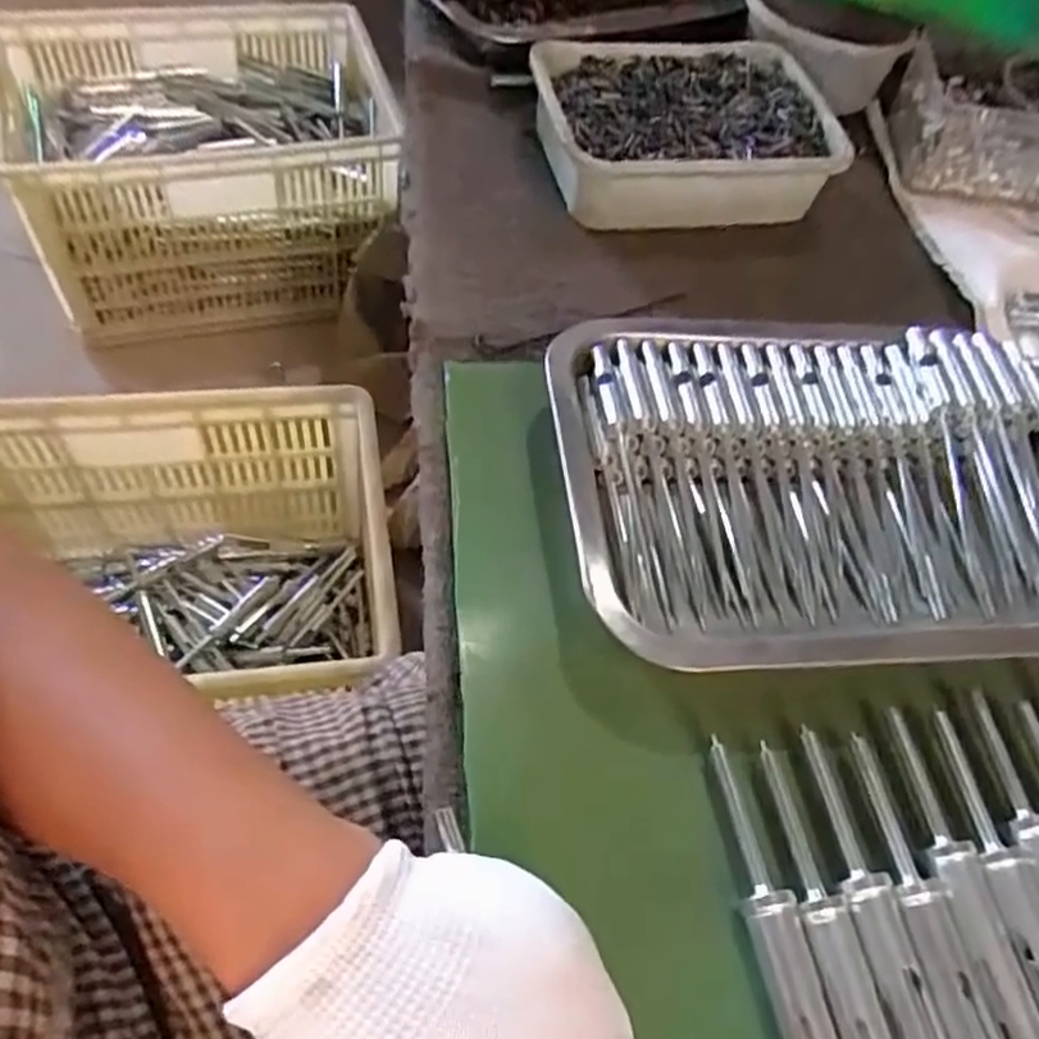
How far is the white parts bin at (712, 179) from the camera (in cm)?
50.8
